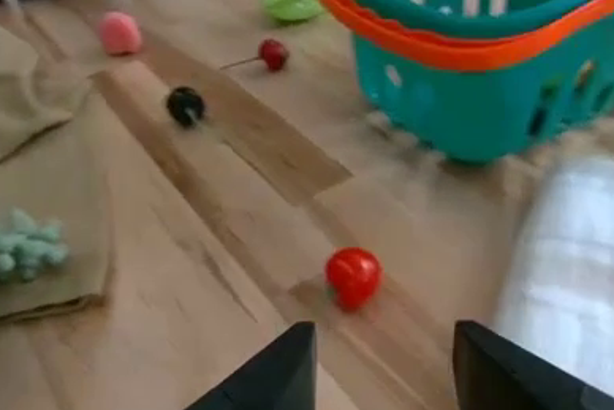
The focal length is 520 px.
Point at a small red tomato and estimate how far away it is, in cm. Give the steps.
Location: (353, 277)
Endpoints: (342, 249), (368, 302)
Apparent size = sqrt((368 - 342)**2 + (302 - 249)**2) = 59 px
Actual size ~ 2.5 cm
Depth = focal length * actual size / apparent size = 520 * 2.5 / 59 = 22.0 cm
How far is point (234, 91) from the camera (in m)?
0.371
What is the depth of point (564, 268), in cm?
21.5
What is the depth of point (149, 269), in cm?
25.0
